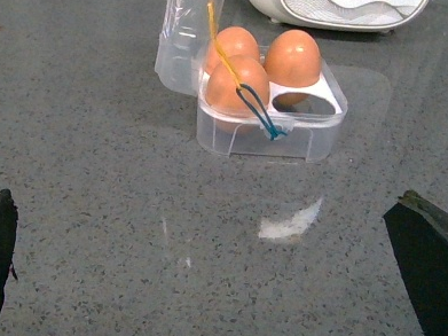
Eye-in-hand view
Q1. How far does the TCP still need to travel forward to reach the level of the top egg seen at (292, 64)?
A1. Close to 22.7 cm.

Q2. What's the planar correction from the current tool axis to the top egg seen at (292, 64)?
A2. The gripper should go 8.7 cm right and 6.7 cm down.

